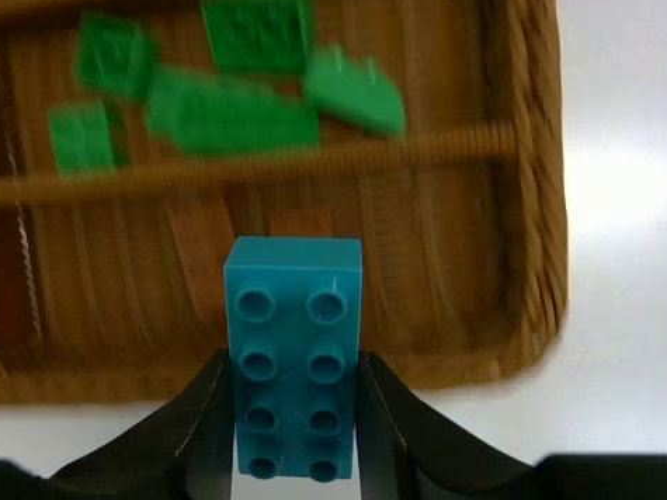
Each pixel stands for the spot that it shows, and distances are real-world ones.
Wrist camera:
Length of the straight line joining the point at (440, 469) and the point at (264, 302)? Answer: about 0.065 meters
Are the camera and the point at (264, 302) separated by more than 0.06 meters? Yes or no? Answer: yes
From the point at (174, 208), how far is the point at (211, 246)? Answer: about 0.027 meters
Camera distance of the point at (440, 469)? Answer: about 0.072 meters
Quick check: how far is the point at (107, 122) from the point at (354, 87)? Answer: about 0.126 meters
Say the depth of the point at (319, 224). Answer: about 0.274 meters
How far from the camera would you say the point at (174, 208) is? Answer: about 0.281 meters
